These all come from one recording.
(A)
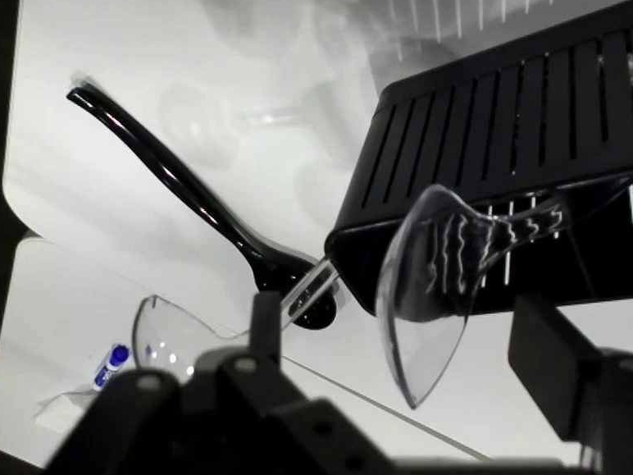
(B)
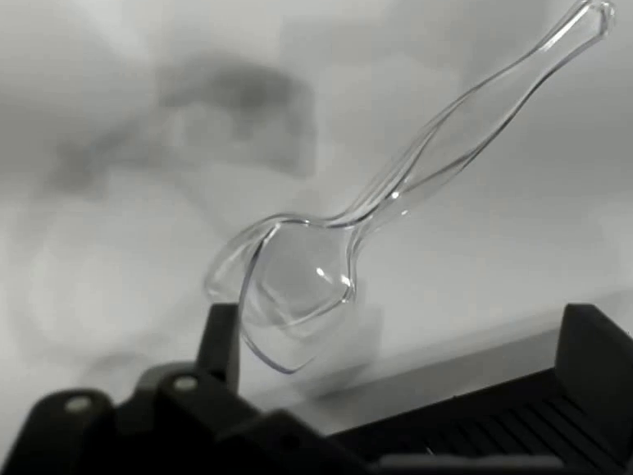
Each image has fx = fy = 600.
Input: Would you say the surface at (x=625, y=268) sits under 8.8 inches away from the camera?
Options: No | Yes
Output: No
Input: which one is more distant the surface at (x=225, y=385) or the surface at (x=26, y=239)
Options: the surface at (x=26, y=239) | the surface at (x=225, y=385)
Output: the surface at (x=26, y=239)
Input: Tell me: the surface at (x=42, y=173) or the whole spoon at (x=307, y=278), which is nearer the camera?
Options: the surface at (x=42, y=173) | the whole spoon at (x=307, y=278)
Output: the surface at (x=42, y=173)
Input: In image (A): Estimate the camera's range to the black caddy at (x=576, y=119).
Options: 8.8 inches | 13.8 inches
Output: 8.8 inches
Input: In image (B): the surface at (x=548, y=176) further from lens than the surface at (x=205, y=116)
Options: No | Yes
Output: Yes
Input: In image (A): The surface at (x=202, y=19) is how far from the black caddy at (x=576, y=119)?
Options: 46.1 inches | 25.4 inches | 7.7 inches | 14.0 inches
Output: 7.7 inches
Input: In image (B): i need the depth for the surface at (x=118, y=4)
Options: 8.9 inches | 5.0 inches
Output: 8.9 inches
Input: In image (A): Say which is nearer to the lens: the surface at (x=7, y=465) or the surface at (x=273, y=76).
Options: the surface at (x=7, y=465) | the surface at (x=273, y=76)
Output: the surface at (x=273, y=76)
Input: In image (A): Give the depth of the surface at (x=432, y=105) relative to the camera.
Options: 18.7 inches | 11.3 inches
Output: 11.3 inches
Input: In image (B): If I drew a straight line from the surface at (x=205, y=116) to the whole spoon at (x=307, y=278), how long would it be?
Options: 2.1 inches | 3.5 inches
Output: 3.5 inches
